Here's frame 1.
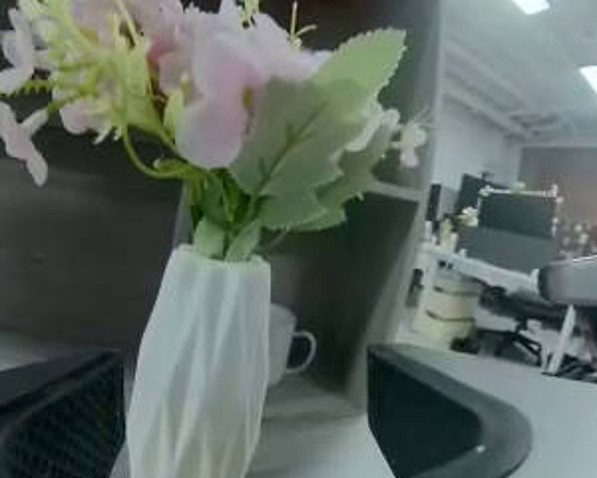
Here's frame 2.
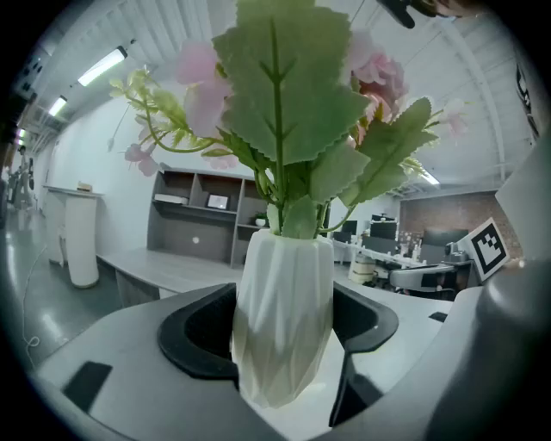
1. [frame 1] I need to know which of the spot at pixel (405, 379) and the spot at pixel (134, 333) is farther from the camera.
The spot at pixel (134, 333).
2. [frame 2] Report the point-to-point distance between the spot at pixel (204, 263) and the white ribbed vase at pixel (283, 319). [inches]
About 33.0 in.
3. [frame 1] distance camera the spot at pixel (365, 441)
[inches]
It's about 12.6 in away.
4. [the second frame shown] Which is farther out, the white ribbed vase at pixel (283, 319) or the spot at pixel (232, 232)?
The spot at pixel (232, 232), I'd say.
